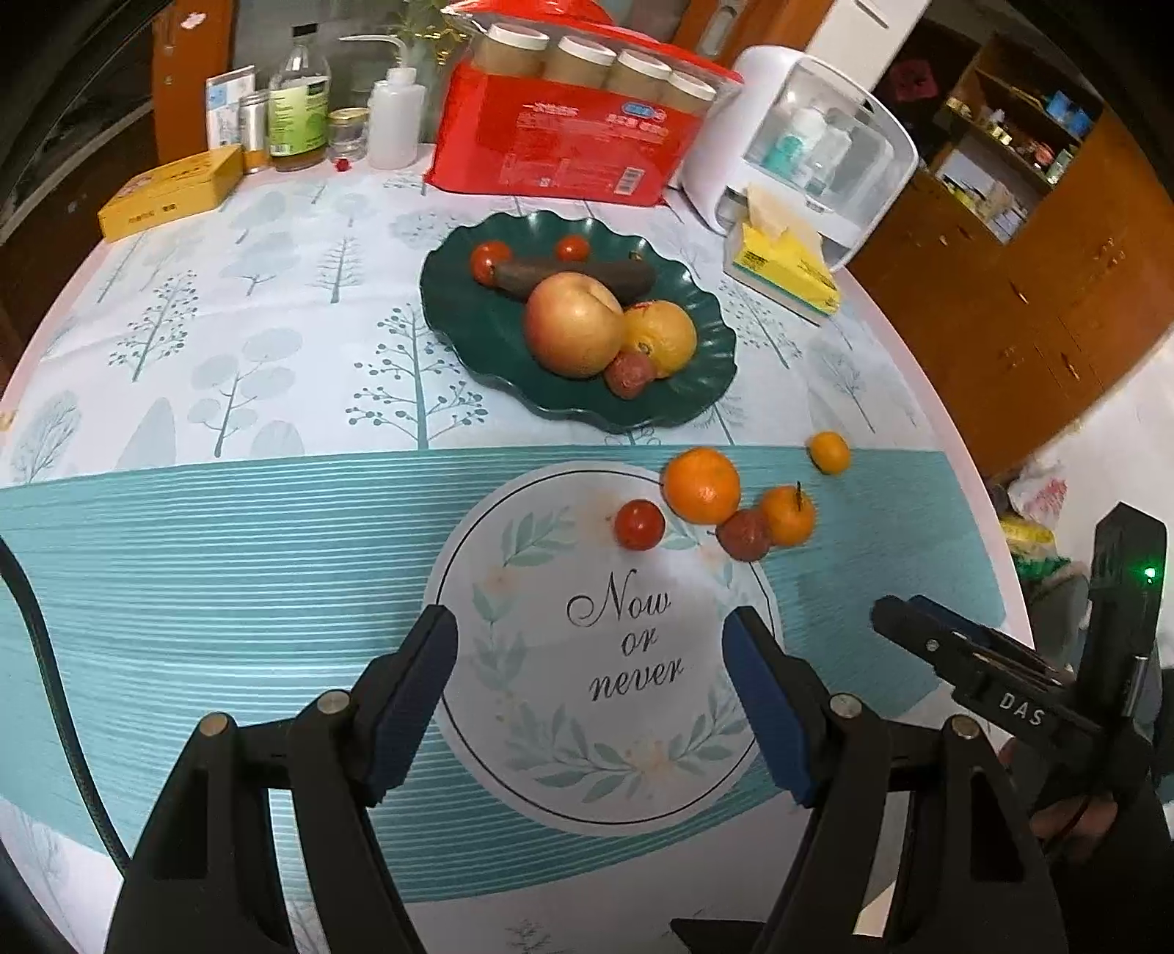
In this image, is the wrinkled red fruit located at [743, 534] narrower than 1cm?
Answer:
No
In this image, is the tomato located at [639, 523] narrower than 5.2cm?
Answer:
Yes
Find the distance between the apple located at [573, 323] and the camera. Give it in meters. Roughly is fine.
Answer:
Roughly 0.24m from the viewpoint.
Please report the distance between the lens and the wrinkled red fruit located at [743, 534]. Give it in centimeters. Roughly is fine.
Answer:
Estimated at 25cm.
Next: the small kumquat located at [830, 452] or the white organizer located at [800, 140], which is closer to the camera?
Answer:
It's the small kumquat.
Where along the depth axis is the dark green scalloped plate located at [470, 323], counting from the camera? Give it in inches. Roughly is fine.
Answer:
The dark green scalloped plate located at [470, 323] sits about 11in away.
